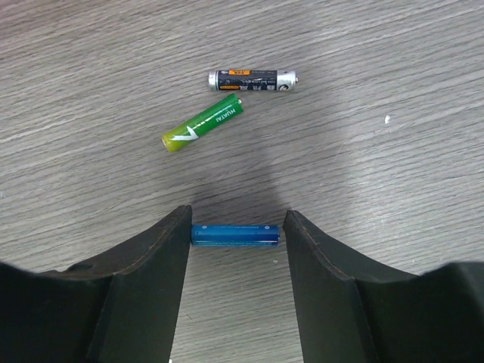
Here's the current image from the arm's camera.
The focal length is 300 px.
> Nearest to the fingers out of the black-and-silver battery located at (252, 79) and the blue battery located at (234, 235)?
The blue battery.
> The gripper must shift which way to line up with the green battery located at (202, 125), left or right?
Left.
> How much more must the gripper move forward for its fingers to be level with the green battery located at (202, 125)? (in cm)
3.1 cm.
